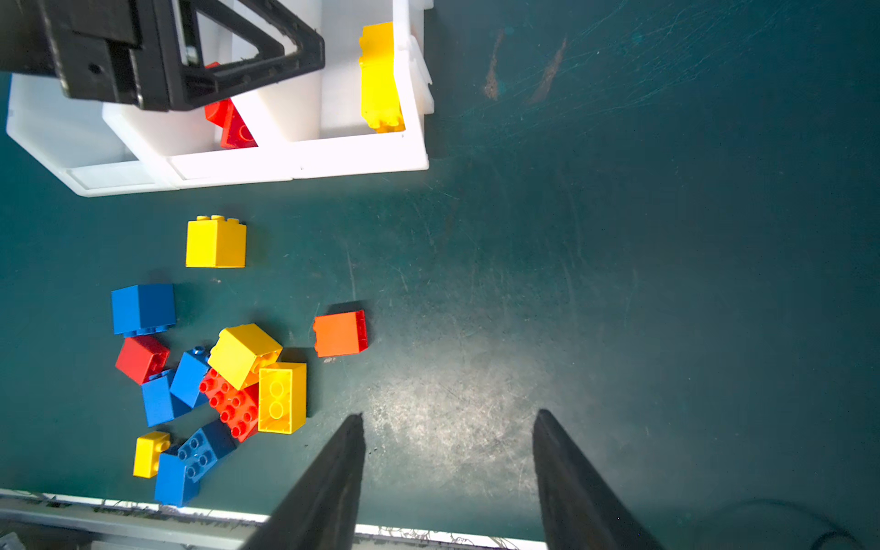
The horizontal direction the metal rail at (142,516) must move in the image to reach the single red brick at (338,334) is right.
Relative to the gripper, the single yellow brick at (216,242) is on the left.
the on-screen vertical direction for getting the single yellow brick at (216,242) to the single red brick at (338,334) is down
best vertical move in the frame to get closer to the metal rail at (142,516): down
